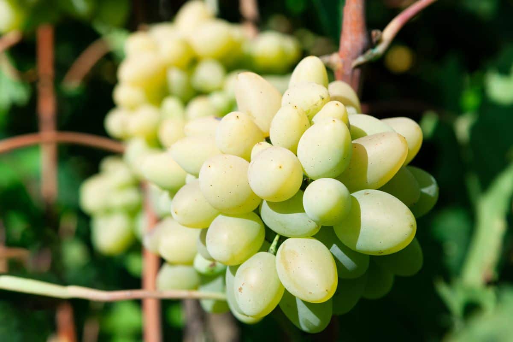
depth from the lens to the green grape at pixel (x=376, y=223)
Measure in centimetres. It's about 24.4 centimetres away.
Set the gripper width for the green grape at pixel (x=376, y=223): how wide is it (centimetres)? Approximately 2.2 centimetres.
